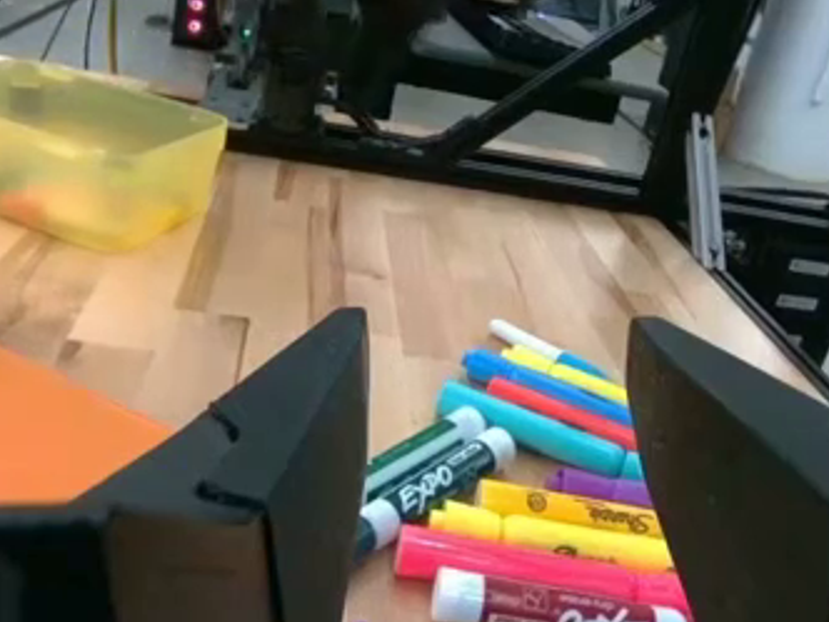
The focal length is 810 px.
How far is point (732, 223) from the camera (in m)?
0.791
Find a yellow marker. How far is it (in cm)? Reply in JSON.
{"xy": [508, 498], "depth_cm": 34.1}
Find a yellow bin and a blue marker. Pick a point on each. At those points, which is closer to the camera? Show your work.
Yellow bin: at (73, 153), depth ≈ 46.9 cm
Blue marker: at (553, 438), depth ≈ 38.9 cm
Comparison: 38.9 < 46.9
Closer: blue marker
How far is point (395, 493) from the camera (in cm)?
32.8
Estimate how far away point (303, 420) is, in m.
0.073
